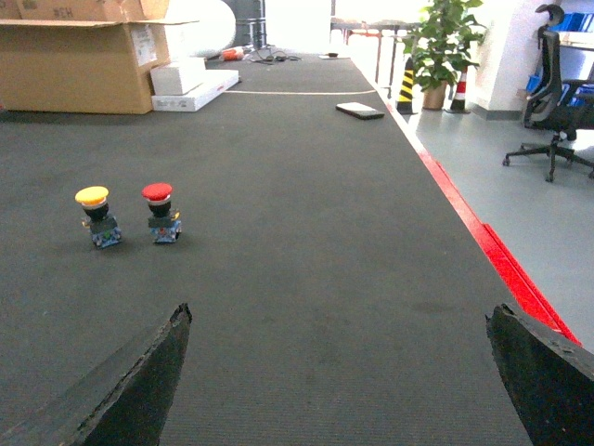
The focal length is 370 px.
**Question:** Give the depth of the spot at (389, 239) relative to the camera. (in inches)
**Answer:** ~21.2 in

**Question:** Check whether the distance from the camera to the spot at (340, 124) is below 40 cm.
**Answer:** No

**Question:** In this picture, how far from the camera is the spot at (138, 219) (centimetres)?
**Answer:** ~57.3 cm

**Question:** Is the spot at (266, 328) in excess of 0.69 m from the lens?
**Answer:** No

